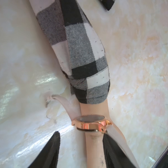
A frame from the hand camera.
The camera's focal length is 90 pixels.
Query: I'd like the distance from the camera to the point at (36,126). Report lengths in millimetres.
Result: 128
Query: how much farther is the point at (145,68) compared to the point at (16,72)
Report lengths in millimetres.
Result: 137
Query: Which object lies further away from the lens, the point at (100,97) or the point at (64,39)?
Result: point at (100,97)
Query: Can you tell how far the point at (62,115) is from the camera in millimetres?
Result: 146
